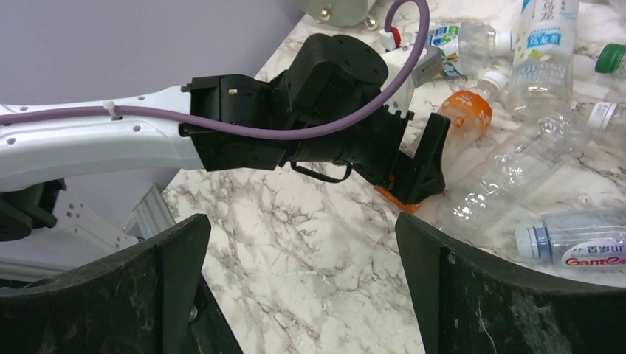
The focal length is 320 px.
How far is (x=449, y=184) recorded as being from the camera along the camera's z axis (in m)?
0.432

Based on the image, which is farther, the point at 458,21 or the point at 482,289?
the point at 458,21

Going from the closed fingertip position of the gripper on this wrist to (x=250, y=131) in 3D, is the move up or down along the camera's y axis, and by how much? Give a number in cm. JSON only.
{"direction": "up", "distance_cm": 5.6}

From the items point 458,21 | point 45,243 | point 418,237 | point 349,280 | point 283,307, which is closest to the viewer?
point 418,237

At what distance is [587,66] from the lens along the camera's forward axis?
40.0 cm

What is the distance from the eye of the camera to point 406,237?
135 mm

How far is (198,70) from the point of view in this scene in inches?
28.74

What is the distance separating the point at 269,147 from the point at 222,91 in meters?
0.062

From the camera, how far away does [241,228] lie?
60.1 cm

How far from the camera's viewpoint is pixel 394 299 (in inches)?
16.22

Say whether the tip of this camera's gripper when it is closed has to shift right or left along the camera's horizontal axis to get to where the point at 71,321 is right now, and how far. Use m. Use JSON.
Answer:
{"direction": "left", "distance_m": 0.042}

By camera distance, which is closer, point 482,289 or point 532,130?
point 482,289

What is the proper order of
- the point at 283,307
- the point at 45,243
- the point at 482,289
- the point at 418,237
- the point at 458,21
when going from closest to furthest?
the point at 482,289, the point at 418,237, the point at 45,243, the point at 283,307, the point at 458,21

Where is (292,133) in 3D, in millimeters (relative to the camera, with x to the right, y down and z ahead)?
(-18, -37, 259)

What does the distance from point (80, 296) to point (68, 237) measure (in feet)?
1.263

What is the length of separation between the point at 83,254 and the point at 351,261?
0.356m

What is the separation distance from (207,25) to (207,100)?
51.8cm

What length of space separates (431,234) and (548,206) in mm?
341

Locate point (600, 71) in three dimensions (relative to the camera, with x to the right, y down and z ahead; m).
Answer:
(0.331, -0.126, 0.367)

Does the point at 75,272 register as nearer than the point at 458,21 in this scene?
Yes

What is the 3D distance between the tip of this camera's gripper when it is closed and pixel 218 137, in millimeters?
145

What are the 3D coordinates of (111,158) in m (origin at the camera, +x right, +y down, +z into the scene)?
(-0.171, -0.018, 0.267)

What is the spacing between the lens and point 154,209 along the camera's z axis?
2.529 feet

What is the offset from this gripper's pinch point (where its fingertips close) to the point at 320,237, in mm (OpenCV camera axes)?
(15, 73, 356)

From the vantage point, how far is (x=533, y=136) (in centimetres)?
36.7

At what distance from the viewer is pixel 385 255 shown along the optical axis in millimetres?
440

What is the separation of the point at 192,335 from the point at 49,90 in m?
0.525
